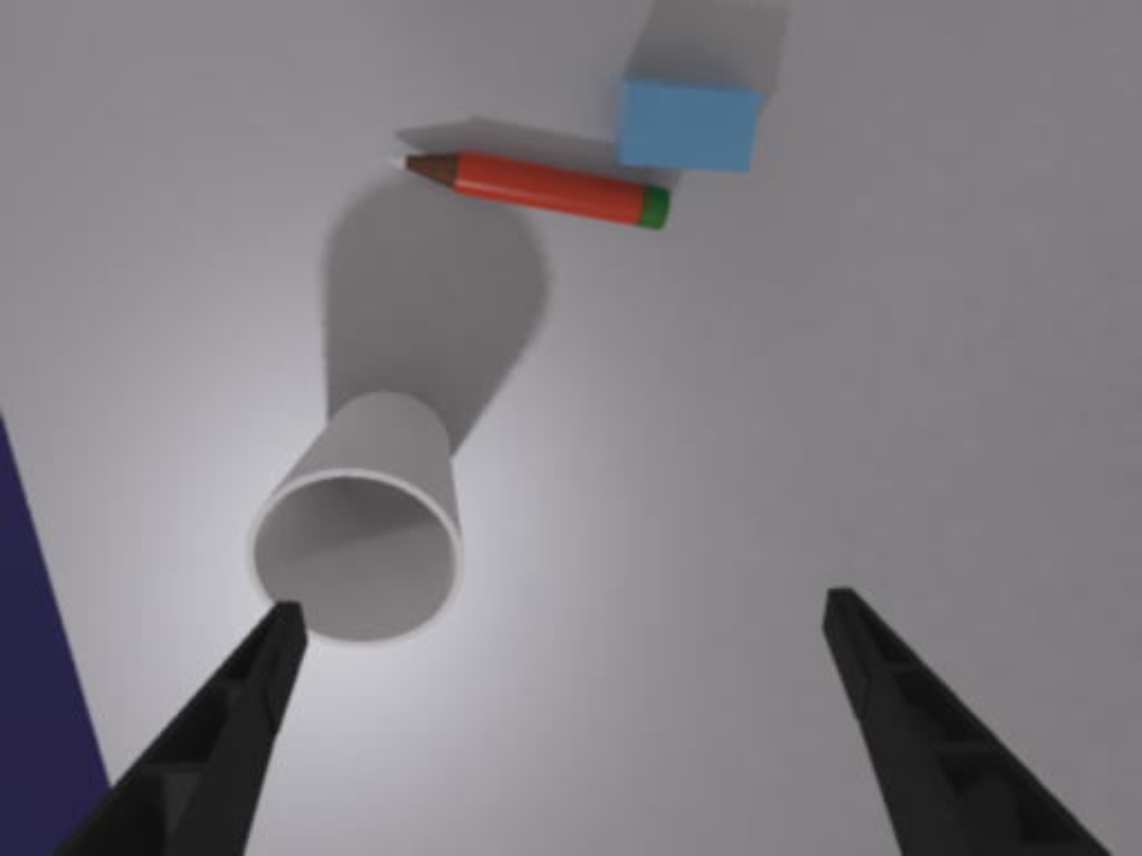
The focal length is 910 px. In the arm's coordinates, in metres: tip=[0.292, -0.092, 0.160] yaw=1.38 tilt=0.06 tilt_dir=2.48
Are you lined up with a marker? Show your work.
Marker: pixel (543, 188)
Going straight down, the gripper lands at: (538, 230)
Gap right in the image: about 0.002 m
Gap up in the image: about 0.021 m
Image right, in the arm's axes = (cos(yaw), sin(yaw)) = (cos(1.38), sin(1.38)) = (0.190, 0.982)
Image up, in the arm's axes = (-sin(yaw), cos(yaw)) = (-0.982, 0.190)
Move = gap right * image right + gap up * image up = 0.002 * (0.190, 0.982) + 0.021 * (-0.982, 0.190) = (-0.020, 0.006) m
Target = tip + move = (0.292, -0.092) + (-0.020, 0.006) = (0.272, -0.086) m
Length of the move = sqrt((-0.020)^2 + 0.006^2) = 0.021 m
Lined up (within 0.02 m)? 0.021 >= 0.02, so no
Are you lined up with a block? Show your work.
Block: pixel (685, 125)
Going straight down, the gripper lands at: (538, 230)
Gap right in the image: about 0.054 m
Gap up in the image: about 0.044 m
Image right, in the arm's axes = (cos(yaw), sin(yaw)) = (cos(1.38), sin(1.38)) = (0.190, 0.982)
Image up, in the arm's axes = (-sin(yaw), cos(yaw)) = (-0.982, 0.190)
Move = gap right * image right + gap up * image up = 0.054 * (0.190, 0.982) + 0.044 * (-0.982, 0.190) = (-0.033, 0.061) m
Target = tip + move = (0.292, -0.092) + (-0.033, 0.061) = (0.259, -0.031) m
Length of the move = sqrt((-0.033)^2 + 0.061^2) = 0.069 m
Lined up (within 0.02 m)? 0.069 >= 0.02, so no
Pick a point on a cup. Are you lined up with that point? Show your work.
Cup: pixel (364, 529)
Going straight down, the gripper lands at: (538, 230)
Gap right in the image: about -0.080 m
Gap up in the image: about -0.123 m
Image right, in the arm's axes = (cos(yaw), sin(yaw)) = (cos(1.38), sin(1.38)) = (0.190, 0.982)
Image up, in the arm's axes = (-sin(yaw), cos(yaw)) = (-0.982, 0.190)
Move = gap right * image right + gap up * image up = -0.080 * (0.190, 0.982) + (-0.123) * (-0.982, 0.190) = (0.106, -0.102) m
Target = tip + move = (0.292, -0.092) + (0.106, -0.102) = (0.398, -0.194) m
Length of the move = sqrt(0.106^2 + (-0.102)^2) = 0.147 m
Lined up (within 0.02 m)? 0.147 >= 0.02, so no
